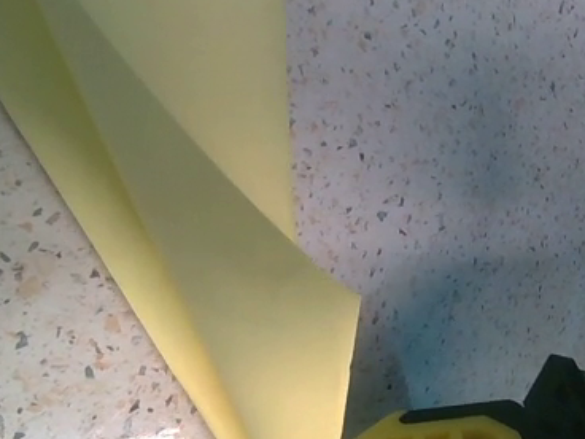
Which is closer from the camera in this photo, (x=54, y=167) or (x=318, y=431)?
(x=54, y=167)

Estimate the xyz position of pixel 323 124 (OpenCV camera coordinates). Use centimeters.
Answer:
(0.9, -2.7, 18.0)

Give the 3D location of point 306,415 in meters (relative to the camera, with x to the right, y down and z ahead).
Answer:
(0.004, 0.052, 0.160)

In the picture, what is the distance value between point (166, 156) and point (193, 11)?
1.36 inches

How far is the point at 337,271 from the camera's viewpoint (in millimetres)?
190

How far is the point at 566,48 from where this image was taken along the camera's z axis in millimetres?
256

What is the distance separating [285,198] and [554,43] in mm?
149

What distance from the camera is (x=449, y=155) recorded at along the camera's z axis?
8.55 inches

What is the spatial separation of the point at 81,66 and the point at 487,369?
0.193m

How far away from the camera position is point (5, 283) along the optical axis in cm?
13.3

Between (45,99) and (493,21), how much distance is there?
15.9 centimetres

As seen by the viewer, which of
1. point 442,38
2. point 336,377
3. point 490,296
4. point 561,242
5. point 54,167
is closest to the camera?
point 54,167

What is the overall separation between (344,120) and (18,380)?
4.29 inches

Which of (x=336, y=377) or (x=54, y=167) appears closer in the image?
(x=54, y=167)

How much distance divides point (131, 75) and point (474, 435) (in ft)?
0.429

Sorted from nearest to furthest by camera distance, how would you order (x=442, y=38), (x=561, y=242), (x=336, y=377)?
(x=336, y=377)
(x=442, y=38)
(x=561, y=242)

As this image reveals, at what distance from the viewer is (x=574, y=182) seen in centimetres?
27.6

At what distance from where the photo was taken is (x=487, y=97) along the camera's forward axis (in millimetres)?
227

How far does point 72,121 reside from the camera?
138 mm

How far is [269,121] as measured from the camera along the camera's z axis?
0.169 meters

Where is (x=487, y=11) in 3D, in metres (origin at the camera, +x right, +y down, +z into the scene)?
(0.070, -0.074, 0.220)

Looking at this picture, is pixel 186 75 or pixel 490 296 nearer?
pixel 186 75

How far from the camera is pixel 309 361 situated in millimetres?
159
